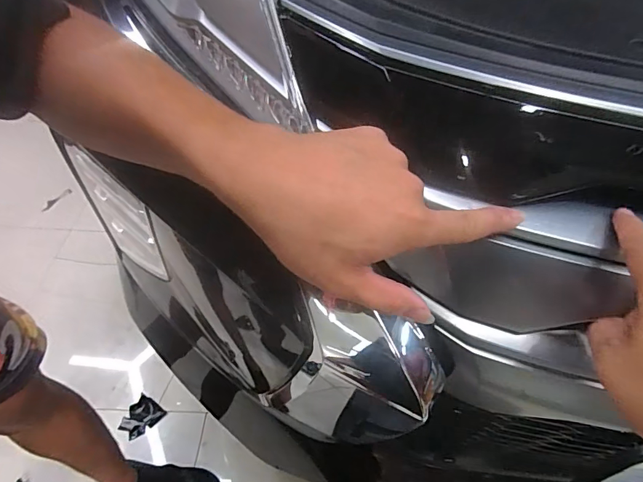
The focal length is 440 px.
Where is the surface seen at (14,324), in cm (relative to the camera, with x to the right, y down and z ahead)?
(-40.9, 11.2, 61.3)

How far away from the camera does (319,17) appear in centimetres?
31.3

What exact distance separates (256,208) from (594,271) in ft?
0.825

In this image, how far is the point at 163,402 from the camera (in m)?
1.162

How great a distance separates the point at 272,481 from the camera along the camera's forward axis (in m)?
1.049

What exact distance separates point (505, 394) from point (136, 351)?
114.5 centimetres

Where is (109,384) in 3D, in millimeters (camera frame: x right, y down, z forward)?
(-559, 382, 1200)

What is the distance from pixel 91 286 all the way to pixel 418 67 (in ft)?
4.573

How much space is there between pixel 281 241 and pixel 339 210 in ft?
0.120

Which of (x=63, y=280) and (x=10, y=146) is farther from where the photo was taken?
(x=10, y=146)

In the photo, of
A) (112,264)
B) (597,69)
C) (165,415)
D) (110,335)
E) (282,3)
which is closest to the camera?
(597,69)

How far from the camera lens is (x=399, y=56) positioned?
291 millimetres

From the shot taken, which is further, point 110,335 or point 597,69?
point 110,335

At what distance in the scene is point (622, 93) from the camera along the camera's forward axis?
0.883 feet

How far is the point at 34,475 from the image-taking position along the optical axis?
1.057 m

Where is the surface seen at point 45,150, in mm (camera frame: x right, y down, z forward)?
(-990, -326, 1647)

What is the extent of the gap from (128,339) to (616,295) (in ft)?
4.166

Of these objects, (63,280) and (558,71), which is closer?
(558,71)

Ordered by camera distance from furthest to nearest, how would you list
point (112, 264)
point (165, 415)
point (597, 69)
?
point (112, 264), point (165, 415), point (597, 69)

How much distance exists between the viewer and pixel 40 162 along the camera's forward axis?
1.629 metres

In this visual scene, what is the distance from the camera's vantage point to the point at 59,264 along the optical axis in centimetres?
144.1

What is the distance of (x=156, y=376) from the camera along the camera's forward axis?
120.4cm

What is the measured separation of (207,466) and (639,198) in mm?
1086
